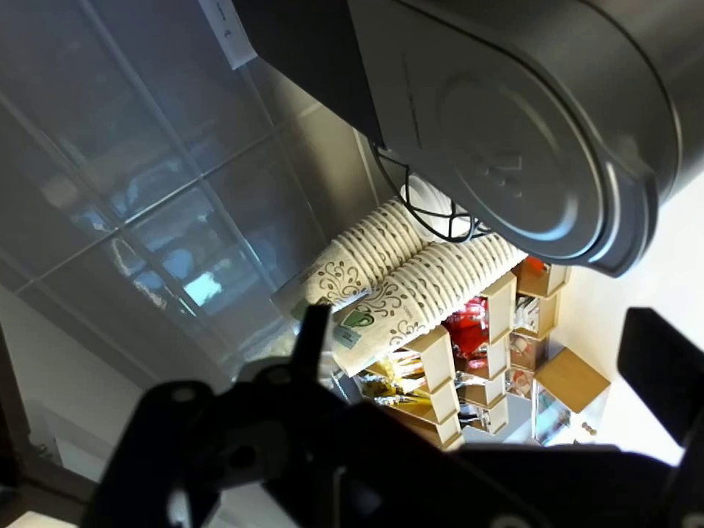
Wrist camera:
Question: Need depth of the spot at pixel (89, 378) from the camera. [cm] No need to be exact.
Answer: 59 centimeters.

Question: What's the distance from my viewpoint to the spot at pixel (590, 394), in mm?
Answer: Approximately 1031 millimeters.

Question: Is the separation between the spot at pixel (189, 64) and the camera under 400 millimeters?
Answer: No

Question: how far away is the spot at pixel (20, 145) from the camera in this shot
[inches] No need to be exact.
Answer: Approximately 20 inches.

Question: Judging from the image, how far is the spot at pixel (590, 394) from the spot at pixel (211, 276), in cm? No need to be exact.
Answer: About 76 centimeters.

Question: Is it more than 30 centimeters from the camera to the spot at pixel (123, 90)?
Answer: Yes

